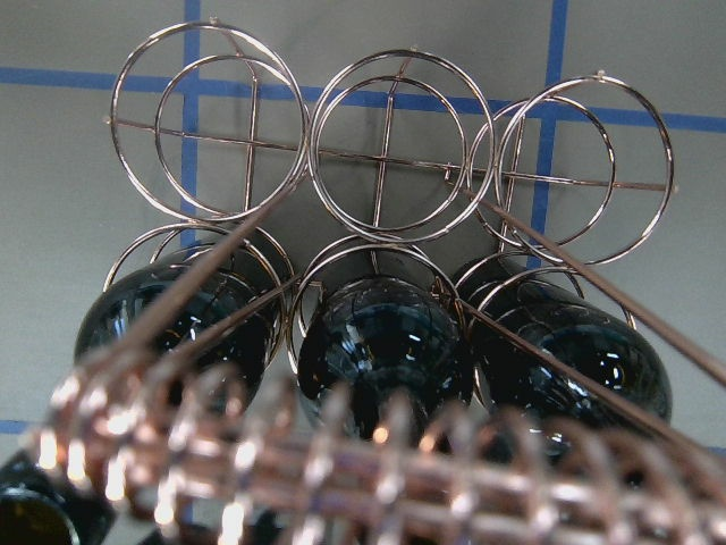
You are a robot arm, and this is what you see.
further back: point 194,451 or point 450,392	point 450,392
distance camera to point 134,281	0.193 m
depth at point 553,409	0.196 m
